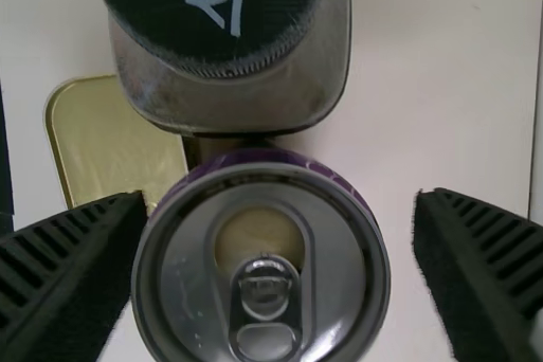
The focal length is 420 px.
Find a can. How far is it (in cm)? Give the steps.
Pixel: (263, 281)
Opposite edges: (144, 233), (382, 324)
Size in pixels = √((382 - 144)² + (324 - 233)²) = 255 px
True size ≈ 5.6 cm
Depth = focal length · true size / size in pixels = 420 · 5.6 / 255 = 9.2 cm
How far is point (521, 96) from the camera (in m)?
0.250
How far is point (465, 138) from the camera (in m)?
0.249
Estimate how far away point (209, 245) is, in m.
0.089
